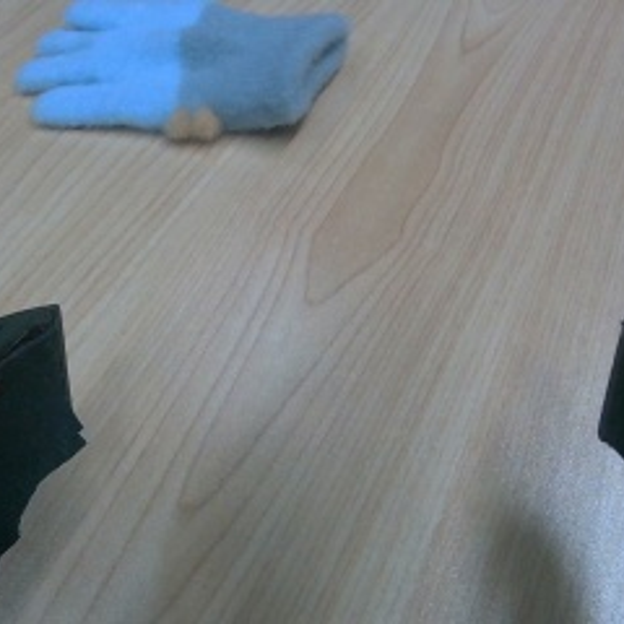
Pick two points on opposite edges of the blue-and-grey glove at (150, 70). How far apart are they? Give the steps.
True size ≈ 12.5 cm
Edge pixels: (22, 70), (339, 70)
Apparent size = 339 - 22 = 317 px
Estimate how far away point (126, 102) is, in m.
0.196
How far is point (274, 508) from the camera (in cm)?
11.4
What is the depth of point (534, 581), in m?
0.101
